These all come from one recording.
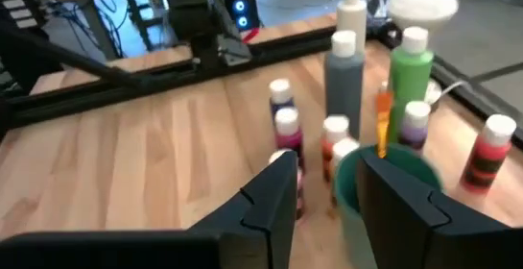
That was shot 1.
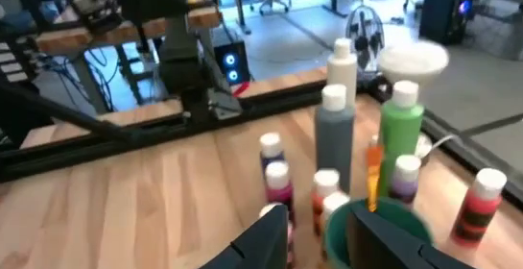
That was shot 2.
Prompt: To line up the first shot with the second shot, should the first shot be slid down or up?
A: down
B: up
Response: A

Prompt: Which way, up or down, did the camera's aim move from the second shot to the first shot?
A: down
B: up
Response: A

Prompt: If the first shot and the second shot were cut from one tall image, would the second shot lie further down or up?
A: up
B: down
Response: A

